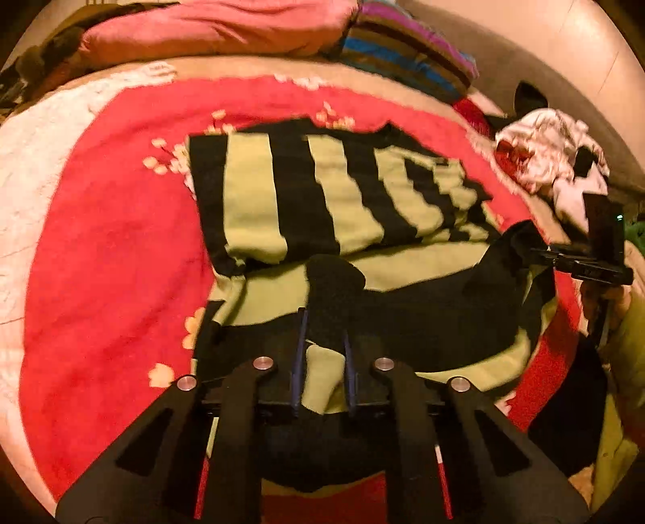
<question>What's the z-distance of the green-and-black striped sweater at pixel (322, 201) from the camera? Report lengths in cm. Format: JSON</question>
<answer>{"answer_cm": 21}</answer>
<question>camera to the surface at (518, 187) distance pls
Report lengths in cm. Format: JSON</question>
<answer>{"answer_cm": 54}</answer>
<question>How far is the surface at (264, 389) from where the picture was taken? Report lengths in cm. Format: JSON</question>
<answer>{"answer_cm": 7}</answer>
<question>How far off is the surface at (427, 148) from whoever took this picture? Report lengths in cm. Format: JSON</question>
<answer>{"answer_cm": 37}</answer>
<question>Does the surface at (220, 356) appear closer to the camera than the striped pillow at pixel (406, 52) in this picture? Format: JSON</question>
<answer>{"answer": true}</answer>
<question>Along the viewing direction, how far away is the surface at (173, 194)? Report lengths in cm. Format: JSON</question>
<answer>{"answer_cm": 19}</answer>
<question>From where the camera stands, is the surface at (461, 216) or the surface at (385, 135) closer? Format: JSON</question>
<answer>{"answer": "surface at (461, 216)"}</answer>
<question>I need the actual distance from the striped pillow at pixel (406, 52) to the green-and-black striped sweater at pixel (322, 201), not the on-screen one. Report lengths in cm. Format: JSON</question>
<answer>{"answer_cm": 88}</answer>
